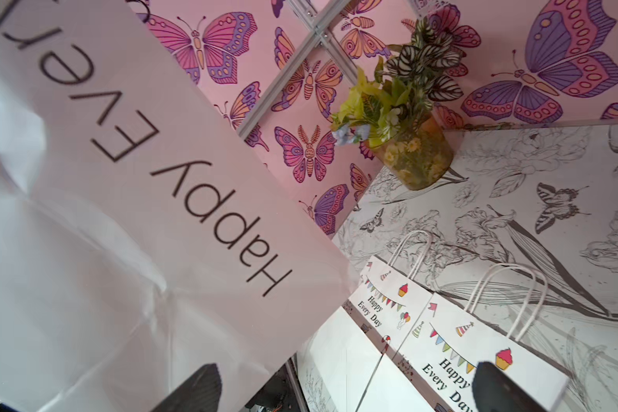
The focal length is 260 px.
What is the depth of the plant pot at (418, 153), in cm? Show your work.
Real size ≈ 14.8 cm
Edge pixels: (401, 131), (432, 183)
Size in the image = √((432 - 401)² + (183 - 131)²) = 61 px
Depth = focal length × real size / size in the image = 260 × 14.8 / 61 = 63.1 cm
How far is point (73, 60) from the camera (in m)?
0.103
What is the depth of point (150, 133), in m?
0.118
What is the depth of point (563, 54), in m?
0.426
